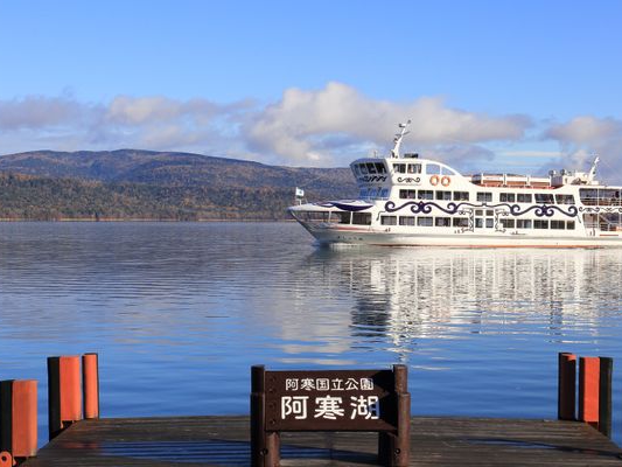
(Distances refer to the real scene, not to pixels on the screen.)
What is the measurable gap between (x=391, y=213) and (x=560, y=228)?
15.1 meters

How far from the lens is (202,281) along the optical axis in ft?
131

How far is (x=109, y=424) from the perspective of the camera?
1096 cm

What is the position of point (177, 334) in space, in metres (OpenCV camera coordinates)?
(-3.20, 2.43, 22.40)

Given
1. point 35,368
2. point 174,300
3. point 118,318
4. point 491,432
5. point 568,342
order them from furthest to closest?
point 174,300 > point 118,318 > point 568,342 > point 35,368 > point 491,432

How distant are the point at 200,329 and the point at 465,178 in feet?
167

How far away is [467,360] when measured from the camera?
18.7m

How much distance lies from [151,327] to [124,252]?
4665 centimetres

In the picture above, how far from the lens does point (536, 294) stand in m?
35.2

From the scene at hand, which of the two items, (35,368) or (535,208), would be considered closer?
(35,368)

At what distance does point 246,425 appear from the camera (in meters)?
10.6

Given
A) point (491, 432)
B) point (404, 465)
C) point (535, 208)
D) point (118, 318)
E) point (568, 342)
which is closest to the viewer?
point (404, 465)

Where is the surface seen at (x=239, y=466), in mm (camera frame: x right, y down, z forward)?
(-679, 2221, 8874)

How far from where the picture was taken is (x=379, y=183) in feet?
232

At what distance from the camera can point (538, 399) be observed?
48.3ft

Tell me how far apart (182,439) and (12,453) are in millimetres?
1753

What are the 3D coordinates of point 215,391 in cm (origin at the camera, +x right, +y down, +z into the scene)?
(-158, 261, 1533)

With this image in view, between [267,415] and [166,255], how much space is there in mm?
58908

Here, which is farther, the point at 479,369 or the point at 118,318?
the point at 118,318

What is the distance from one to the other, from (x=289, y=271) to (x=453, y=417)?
37264mm

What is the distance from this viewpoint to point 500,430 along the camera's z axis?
34.4 ft

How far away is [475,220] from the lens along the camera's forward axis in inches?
2855

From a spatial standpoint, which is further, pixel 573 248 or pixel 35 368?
pixel 573 248
